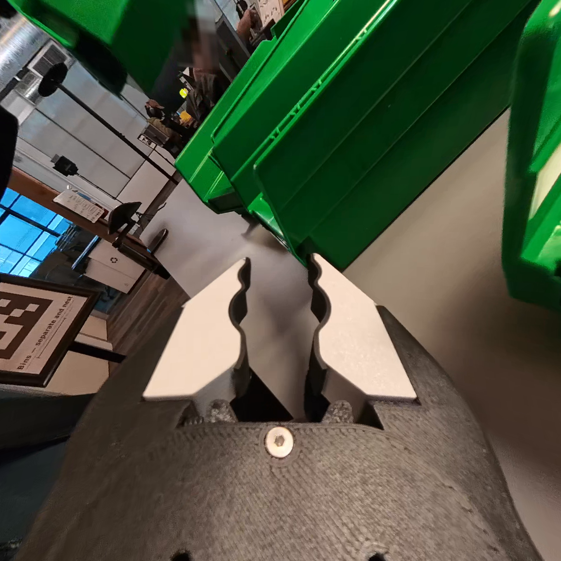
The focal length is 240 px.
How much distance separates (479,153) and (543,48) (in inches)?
5.63

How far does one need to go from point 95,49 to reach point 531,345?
0.335 m

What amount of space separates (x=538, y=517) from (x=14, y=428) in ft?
1.067

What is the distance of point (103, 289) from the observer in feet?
13.840

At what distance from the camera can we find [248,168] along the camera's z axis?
0.195 metres

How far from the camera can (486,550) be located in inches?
1.51

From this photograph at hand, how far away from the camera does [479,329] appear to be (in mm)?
108

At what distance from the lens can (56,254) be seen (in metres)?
4.953

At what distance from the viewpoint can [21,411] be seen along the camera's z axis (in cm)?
20.8

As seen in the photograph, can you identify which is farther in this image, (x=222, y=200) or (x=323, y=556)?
(x=222, y=200)

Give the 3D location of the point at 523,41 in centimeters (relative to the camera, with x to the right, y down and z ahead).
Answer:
(4.5, -4.4, 4.4)

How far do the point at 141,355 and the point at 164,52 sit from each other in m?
0.252

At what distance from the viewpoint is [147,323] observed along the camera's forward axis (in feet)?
8.689

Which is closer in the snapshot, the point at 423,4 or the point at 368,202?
the point at 423,4

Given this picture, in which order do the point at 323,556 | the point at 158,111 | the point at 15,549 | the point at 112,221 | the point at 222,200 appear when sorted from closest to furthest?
the point at 323,556
the point at 15,549
the point at 222,200
the point at 112,221
the point at 158,111

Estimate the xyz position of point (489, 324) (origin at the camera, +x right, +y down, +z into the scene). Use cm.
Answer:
(9.5, 2.0, 10.7)

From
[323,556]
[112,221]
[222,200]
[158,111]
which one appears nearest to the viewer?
[323,556]

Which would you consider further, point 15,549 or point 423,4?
point 15,549

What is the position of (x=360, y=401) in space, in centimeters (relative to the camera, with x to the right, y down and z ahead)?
(2.2, 3.3, 6.4)

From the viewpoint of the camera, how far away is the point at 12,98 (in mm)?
4465

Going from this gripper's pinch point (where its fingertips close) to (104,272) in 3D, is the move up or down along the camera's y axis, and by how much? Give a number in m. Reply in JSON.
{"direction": "up", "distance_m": 0.099}

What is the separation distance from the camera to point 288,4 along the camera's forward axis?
3424mm

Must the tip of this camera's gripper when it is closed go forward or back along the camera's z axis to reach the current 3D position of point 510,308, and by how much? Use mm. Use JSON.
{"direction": "back", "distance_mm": 48}

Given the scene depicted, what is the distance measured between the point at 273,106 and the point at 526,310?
0.199 metres

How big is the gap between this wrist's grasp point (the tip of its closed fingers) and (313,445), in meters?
0.115

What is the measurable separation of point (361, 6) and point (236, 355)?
0.805ft

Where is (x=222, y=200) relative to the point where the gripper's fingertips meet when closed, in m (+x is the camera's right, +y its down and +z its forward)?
(-0.071, -0.085, 0.141)
